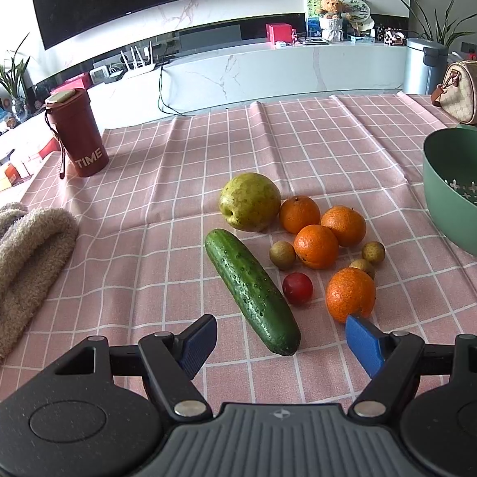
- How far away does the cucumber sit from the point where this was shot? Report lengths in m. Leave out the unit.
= 0.249
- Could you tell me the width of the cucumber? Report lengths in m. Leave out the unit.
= 0.036
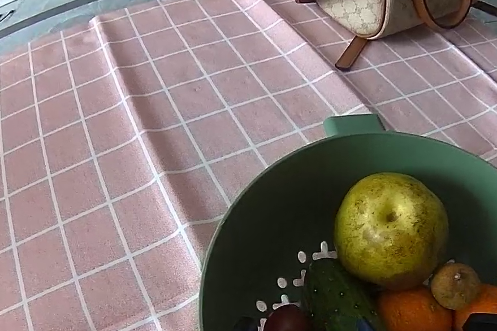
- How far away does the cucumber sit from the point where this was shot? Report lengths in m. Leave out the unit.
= 0.204
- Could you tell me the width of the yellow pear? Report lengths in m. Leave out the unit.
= 0.059
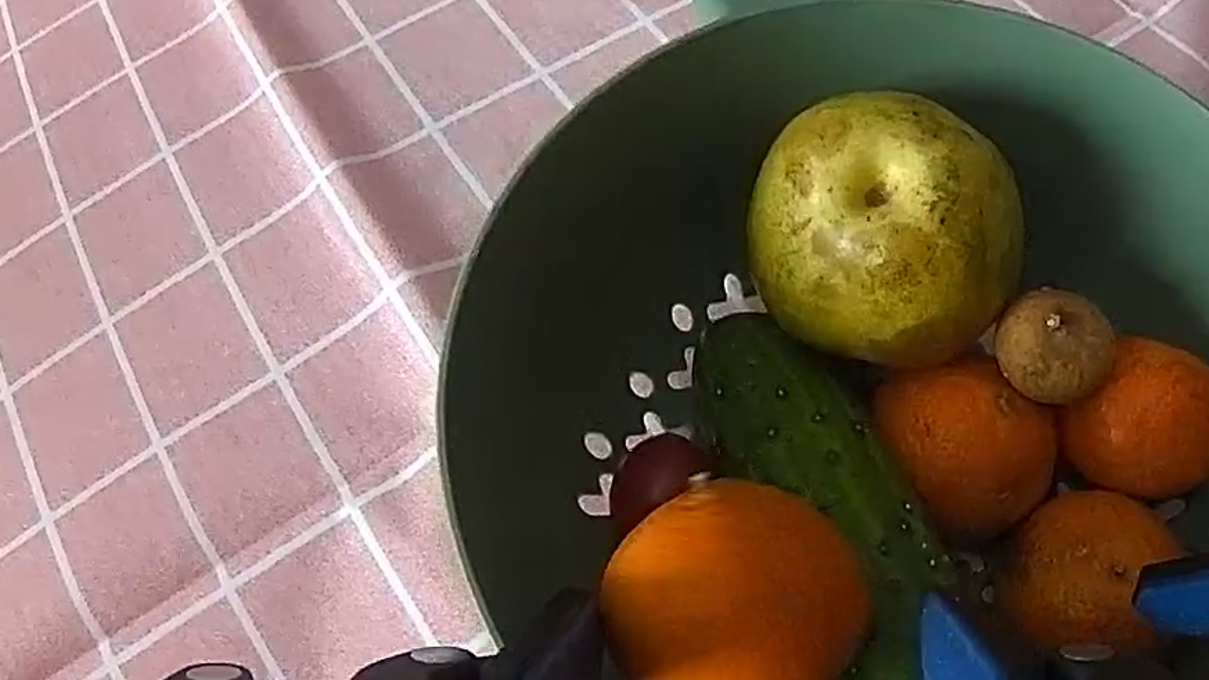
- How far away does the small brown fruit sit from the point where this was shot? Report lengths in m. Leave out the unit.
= 0.218
